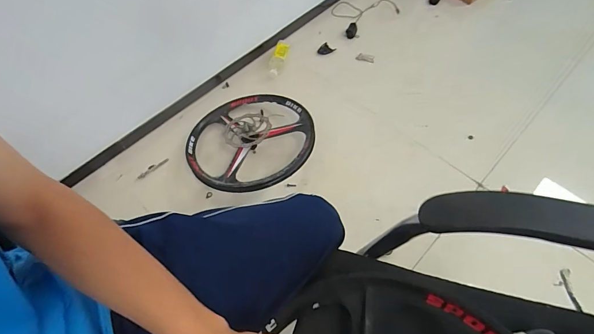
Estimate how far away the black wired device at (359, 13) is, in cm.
152.3
